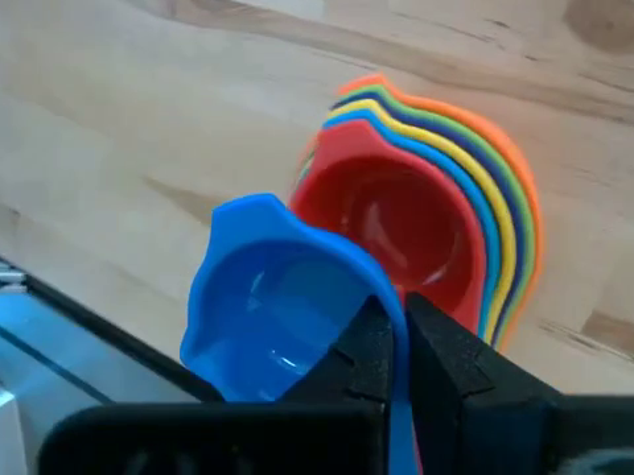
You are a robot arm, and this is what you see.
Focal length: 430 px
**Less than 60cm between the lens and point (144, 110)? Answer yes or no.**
yes

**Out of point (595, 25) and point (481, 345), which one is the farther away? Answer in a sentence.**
Of point (595, 25) and point (481, 345), the more distant from the viewpoint is point (595, 25).

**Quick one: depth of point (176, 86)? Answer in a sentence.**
From where the picture was taken, point (176, 86) is about 23.1cm away.

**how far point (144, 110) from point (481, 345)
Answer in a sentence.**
From point (144, 110) to point (481, 345) it is 23.1cm.

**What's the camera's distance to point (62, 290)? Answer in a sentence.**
From the viewpoint of this photo, point (62, 290) is 34.7cm away.

